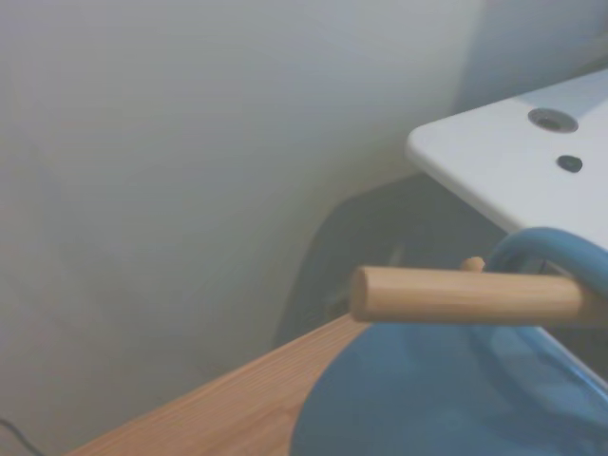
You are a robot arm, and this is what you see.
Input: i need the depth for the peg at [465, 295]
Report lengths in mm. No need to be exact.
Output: 108
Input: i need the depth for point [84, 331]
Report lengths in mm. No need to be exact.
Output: 751
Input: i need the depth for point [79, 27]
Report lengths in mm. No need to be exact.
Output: 523
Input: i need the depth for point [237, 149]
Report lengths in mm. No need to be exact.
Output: 713
